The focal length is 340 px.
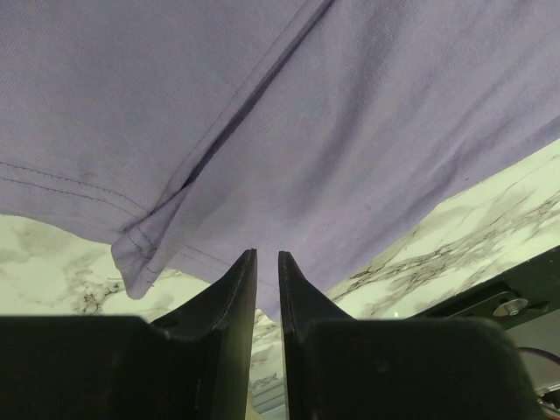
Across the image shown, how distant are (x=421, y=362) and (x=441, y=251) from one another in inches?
8.74

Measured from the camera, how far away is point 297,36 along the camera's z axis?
4.55 inches

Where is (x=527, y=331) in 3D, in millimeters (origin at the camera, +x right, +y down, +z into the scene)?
(263, 126, 364)

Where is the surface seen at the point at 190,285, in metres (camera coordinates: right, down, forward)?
(-0.058, 0.045, 0.216)

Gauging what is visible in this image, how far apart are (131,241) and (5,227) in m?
0.061

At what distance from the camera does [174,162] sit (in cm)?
14.2

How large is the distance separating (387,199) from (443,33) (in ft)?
0.277

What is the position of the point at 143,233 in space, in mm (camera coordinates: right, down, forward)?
(-64, 9, 157)

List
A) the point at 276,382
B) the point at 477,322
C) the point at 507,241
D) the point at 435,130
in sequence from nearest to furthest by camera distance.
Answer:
1. the point at 477,322
2. the point at 435,130
3. the point at 507,241
4. the point at 276,382

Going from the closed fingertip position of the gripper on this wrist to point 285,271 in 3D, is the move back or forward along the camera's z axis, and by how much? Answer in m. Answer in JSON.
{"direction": "back", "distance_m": 0.034}

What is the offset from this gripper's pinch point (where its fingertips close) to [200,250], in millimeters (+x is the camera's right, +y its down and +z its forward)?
(-37, 1, 32)

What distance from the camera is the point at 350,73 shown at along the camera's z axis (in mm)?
120

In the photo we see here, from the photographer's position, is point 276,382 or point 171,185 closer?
point 171,185

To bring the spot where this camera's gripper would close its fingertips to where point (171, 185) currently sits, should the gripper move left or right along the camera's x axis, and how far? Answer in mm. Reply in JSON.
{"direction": "left", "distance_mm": 42}

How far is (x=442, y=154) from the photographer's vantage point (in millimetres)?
160

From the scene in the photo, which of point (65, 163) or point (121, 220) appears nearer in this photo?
point (65, 163)

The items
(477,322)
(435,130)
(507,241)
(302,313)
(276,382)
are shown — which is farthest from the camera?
(276,382)

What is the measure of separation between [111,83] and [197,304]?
0.274 feet

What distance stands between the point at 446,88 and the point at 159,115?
10.9cm

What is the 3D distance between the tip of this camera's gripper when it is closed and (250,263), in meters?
0.024

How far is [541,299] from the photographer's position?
12.18 inches

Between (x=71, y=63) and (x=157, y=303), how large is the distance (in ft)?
0.517

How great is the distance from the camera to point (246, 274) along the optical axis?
11.2 cm

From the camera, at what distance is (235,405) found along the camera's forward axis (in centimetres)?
8.6

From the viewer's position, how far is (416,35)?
0.111m

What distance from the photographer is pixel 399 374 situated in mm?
30
